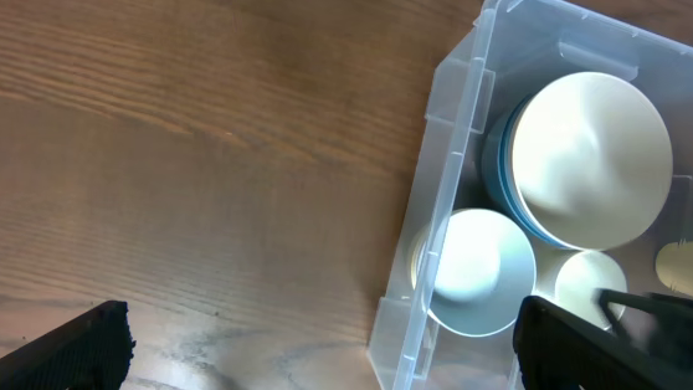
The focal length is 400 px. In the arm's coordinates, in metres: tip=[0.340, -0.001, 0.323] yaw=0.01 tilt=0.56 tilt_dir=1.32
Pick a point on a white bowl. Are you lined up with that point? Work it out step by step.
White bowl: pixel (589, 140)
Going straight down, the gripper lands at: (259, 234)
Gap right in the picture ≈ 0.335 m
Gap up in the picture ≈ 0.101 m
Picture right, in the arm's axes = (cos(yaw), sin(yaw)) = (cos(0.01), sin(0.01)) = (1.000, 0.010)
Picture up, in the arm's axes = (-sin(yaw), cos(yaw)) = (-0.010, 1.000)
Move = gap right × picture right + gap up × picture up = 0.335 × (1.000, 0.010) + 0.101 × (-0.010, 1.000) = (0.334, 0.104) m
New position = tip + move = (0.340, -0.001) + (0.334, 0.104) = (0.674, 0.103) m
Distance to move = √(0.334² + 0.104²) = 0.350 m
Lined up (within 0.02 m)? 0.350 ≥ 0.02, so no
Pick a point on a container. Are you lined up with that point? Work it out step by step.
Container: pixel (539, 39)
Going straight down, the gripper lands at: (259, 234)
Gap right in the picture ≈ 0.261 m
Gap up in the picture ≈ 0.193 m
Picture right, in the arm's axes = (cos(yaw), sin(yaw)) = (cos(0.01), sin(0.01)) = (1.000, 0.010)
Picture up, in the arm's axes = (-sin(yaw), cos(yaw)) = (-0.010, 1.000)
Move = gap right × picture right + gap up × picture up = 0.261 × (1.000, 0.010) + 0.193 × (-0.010, 1.000) = (0.259, 0.196) m
New position = tip + move = (0.340, -0.001) + (0.259, 0.196) = (0.599, 0.195) m
Distance to move = √(0.259² + 0.196²) = 0.325 m
Lined up (within 0.02 m)? 0.325 ≥ 0.02, so no
